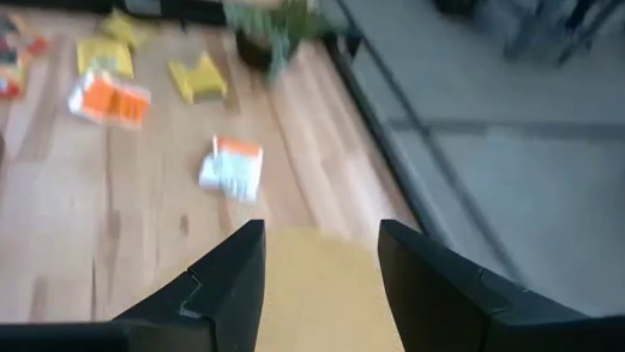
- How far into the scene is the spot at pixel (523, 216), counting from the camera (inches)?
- Roughly 76.4 inches.
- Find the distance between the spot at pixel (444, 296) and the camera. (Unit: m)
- It's 0.073 metres away.
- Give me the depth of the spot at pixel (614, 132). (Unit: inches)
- Approximately 111.0 inches.
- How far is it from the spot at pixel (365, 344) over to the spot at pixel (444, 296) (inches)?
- About 13.0 inches apart.
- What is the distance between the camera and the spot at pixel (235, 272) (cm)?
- 7.3 centimetres from the camera.
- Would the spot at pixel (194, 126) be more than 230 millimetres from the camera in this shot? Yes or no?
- yes
